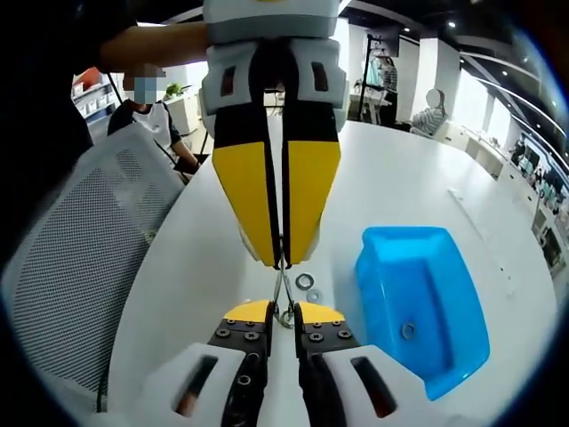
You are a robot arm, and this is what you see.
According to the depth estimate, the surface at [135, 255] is 21 centimeters from the camera.
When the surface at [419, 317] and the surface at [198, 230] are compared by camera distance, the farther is the surface at [198, 230].
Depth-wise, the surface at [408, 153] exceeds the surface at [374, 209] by 19 centimeters.
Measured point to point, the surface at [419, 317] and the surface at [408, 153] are 49 centimeters apart.
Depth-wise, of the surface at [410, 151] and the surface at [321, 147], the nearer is the surface at [321, 147].
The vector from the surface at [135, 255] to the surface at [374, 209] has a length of 37 centimeters.
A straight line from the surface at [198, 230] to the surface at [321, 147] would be 21 centimeters long.
